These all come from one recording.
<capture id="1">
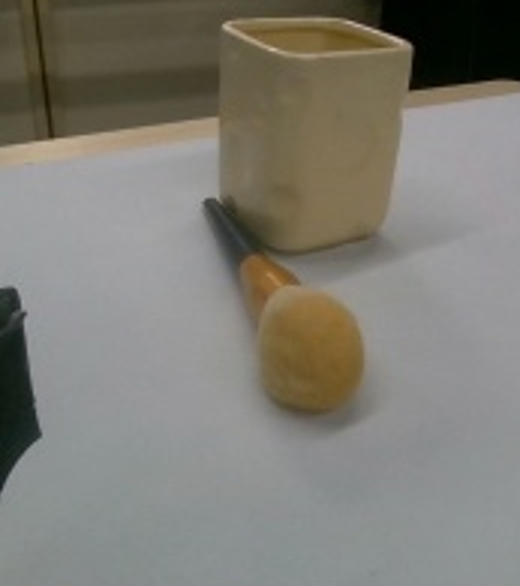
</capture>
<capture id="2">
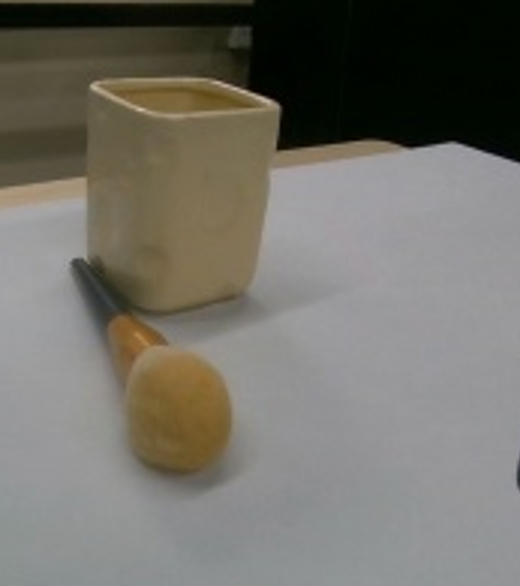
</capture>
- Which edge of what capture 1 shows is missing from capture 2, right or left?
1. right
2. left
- 2
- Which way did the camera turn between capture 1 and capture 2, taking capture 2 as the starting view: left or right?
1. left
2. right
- 1
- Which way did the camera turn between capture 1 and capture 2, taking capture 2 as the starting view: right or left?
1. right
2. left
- 2
